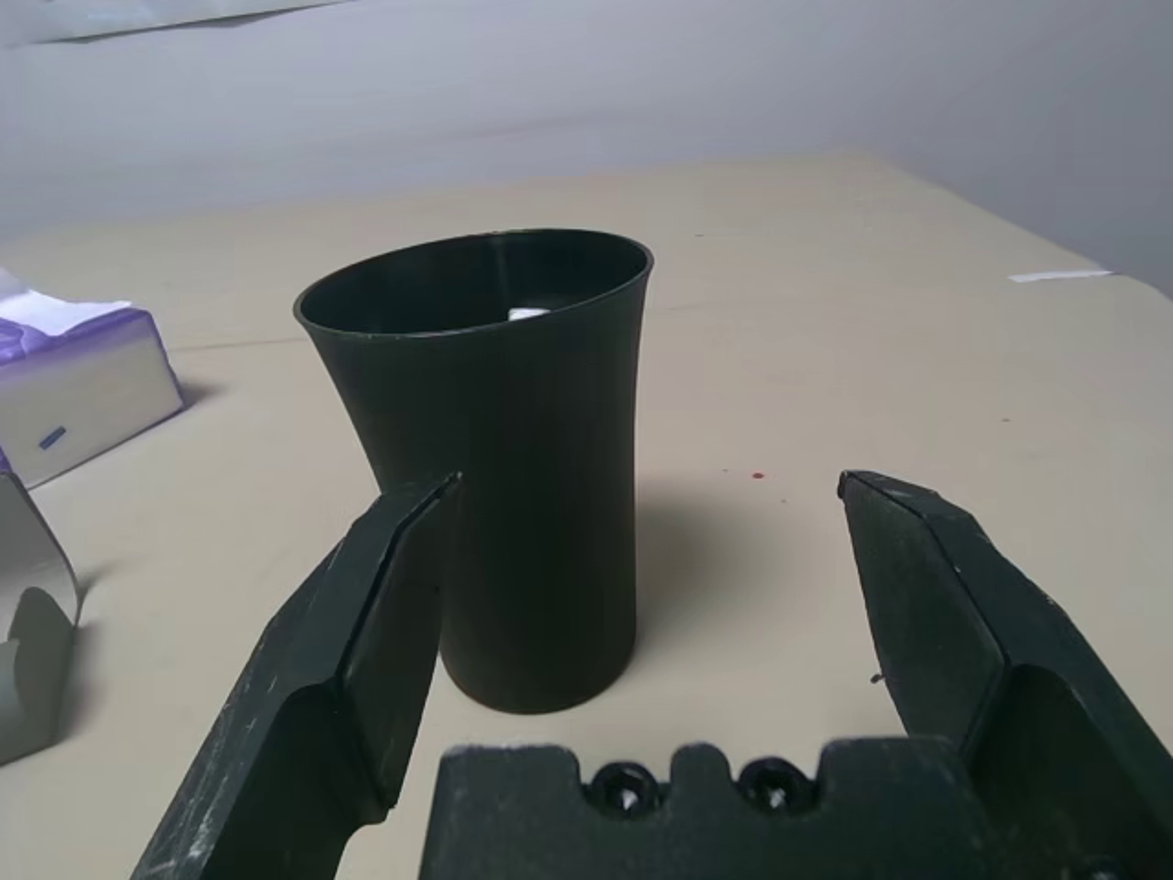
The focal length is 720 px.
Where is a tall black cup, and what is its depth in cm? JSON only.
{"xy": [449, 385], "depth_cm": 14.5}
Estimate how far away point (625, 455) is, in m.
0.187
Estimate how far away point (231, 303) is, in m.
0.615
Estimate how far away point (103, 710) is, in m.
0.216
